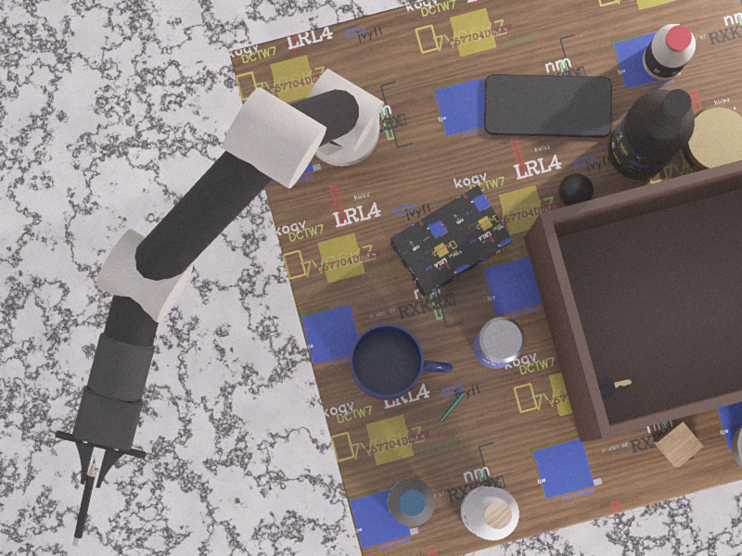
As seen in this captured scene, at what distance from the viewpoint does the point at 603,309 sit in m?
2.34

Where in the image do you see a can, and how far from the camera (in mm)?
[499, 342], 2207 mm

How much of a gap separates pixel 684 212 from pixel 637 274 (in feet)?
0.32

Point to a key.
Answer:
(609, 385)

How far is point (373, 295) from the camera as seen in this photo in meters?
2.35

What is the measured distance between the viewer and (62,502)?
2962 mm

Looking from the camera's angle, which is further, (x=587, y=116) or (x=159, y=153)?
(x=159, y=153)

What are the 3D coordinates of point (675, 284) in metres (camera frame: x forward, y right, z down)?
(2.346, 0.374, 0.009)

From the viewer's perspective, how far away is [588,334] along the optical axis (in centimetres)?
234.0

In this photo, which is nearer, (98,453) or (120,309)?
(120,309)

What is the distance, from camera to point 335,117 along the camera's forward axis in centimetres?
205.5

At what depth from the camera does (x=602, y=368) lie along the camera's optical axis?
233.5cm

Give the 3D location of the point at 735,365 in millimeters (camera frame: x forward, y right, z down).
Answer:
(2336, 445, 107)

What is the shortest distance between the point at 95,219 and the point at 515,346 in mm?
1014

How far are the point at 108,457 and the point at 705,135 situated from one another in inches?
32.73

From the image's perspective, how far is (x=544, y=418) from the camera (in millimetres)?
2332

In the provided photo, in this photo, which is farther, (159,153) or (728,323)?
(159,153)

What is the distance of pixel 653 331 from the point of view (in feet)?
7.68

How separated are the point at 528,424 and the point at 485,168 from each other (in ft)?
1.05
